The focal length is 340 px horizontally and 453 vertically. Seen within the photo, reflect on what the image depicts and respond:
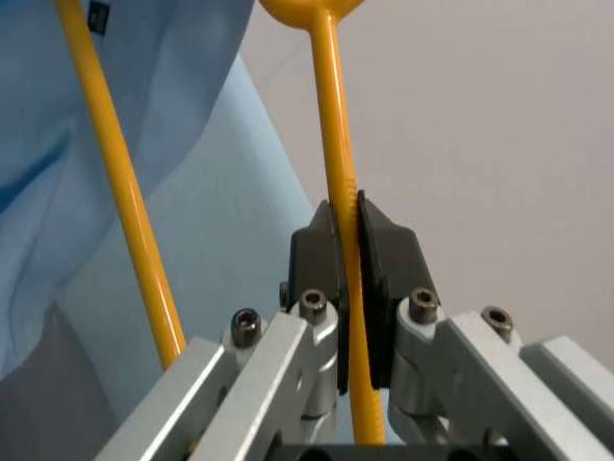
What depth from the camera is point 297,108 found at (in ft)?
2.020

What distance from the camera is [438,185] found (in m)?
0.576

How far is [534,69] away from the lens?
548 millimetres

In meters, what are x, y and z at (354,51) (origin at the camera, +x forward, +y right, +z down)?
(0.597, 0.085, -0.239)

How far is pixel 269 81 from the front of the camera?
624 millimetres

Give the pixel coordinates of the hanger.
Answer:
(332,121)

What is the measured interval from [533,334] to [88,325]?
27.97 inches

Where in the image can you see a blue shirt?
(36, 194)

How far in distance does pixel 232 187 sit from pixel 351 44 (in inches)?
11.45

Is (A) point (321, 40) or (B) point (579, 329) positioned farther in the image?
(B) point (579, 329)

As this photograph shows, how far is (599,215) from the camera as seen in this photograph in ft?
1.748

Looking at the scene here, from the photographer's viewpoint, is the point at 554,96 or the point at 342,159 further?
the point at 554,96

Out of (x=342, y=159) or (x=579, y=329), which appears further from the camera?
(x=579, y=329)

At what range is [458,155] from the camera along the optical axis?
57.0 cm

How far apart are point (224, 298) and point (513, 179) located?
19.40 inches

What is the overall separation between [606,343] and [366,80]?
20.18 inches

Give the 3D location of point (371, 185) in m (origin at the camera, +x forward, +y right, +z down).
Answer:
(0.596, 0.114, -0.060)

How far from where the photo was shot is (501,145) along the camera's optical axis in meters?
0.558

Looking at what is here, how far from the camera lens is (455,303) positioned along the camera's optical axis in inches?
22.56
